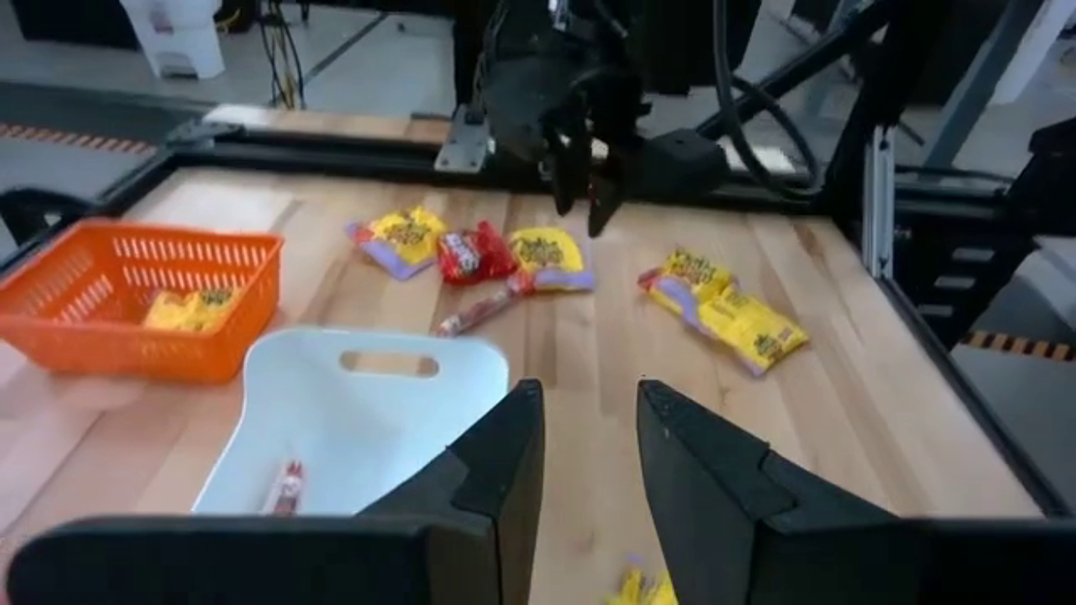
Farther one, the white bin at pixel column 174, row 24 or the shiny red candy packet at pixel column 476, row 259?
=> The white bin is further.
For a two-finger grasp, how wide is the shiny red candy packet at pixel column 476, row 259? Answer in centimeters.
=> 6.3 centimeters, roughly.
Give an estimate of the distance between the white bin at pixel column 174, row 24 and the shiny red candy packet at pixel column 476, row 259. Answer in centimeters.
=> Somewhere around 349.6 centimeters.
